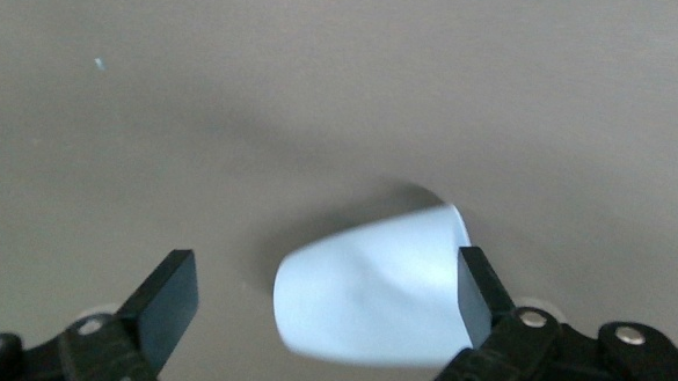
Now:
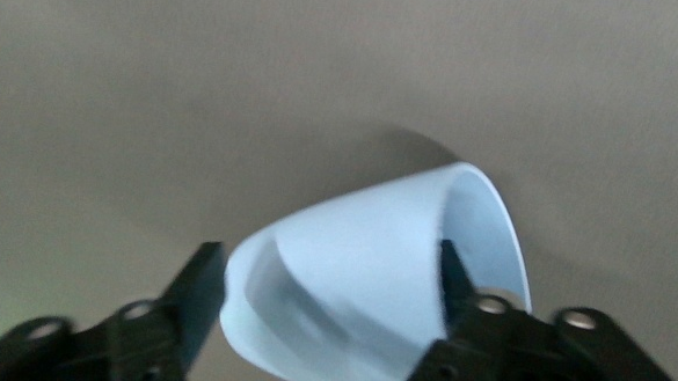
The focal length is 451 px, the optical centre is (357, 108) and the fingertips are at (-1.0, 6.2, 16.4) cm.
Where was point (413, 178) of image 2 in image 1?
[414, 215]
